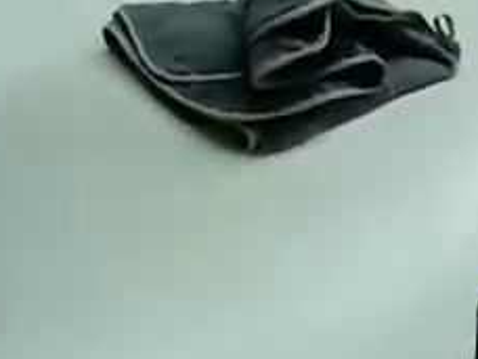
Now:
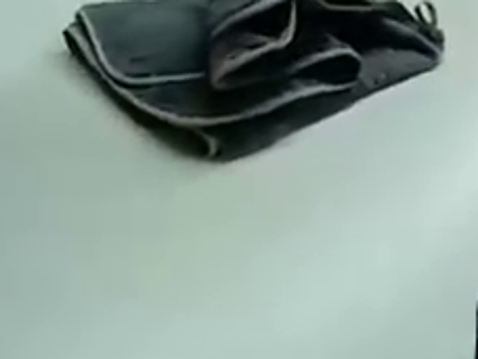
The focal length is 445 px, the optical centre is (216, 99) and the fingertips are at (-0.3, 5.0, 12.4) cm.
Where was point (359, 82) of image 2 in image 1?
[383, 88]
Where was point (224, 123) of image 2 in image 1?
[263, 120]
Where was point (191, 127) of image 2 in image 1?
[232, 121]
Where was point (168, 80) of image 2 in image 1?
[209, 79]
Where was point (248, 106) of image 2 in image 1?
[284, 105]
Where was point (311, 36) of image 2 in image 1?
[340, 43]
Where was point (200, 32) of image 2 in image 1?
[236, 35]
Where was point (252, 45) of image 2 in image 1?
[291, 48]
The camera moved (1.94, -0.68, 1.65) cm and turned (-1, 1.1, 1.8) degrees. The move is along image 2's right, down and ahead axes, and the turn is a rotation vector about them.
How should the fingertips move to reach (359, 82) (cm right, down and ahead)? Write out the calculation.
Match in image 1: (383, 88)
Lens distortion: too large to triangulate
Depth by eye ≈ 33.9 cm
Right of the camera ≈ 11.3 cm
Down from the camera ≈ -1.3 cm
From the fingertips = (right, down, depth) − fingertips = (11.3, -1.3, 33.9) − (-0.3, 5.0, 12.4) = (11.6, -6.3, 21.5) cm
Would closing now pinch that exact spot? no
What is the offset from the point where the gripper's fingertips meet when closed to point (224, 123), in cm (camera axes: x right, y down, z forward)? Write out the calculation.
Match in image 1: (263, 120)
Lens distortion: small
Corrected for the turn = (263, 120) rotated by (1, -1.1, -1.8) degrees = (255, 111)
Shift in x = 255 − 224 = 31 px
Pixels from centre = 255 − 216 = 39 px
Depth = (focal length × move right − pixels from centre × move ahead) / shift = (445 × 1.94 − 39 × 1.65) / 31 = (863.3 − 64.35) / 31 = 798.95 / 31 = 25.8 cm
Right of the camera = (x − centre x) × depth / focal length = (224 − 216) × 25.8 / 445 = 0.5 cm
Down from the camera = (y − centre y) × depth / focal length = (123 − 99) × 25.8 / 445 = 1.4 cm
From the fingertips = (right, down, depth) − fingertips = (0.5, 1.4, 25.8) − (-0.3, 5.0, 12.4) = (0.8, -3.6, 13.4) cm
Would closing now pinch that exact spot? no
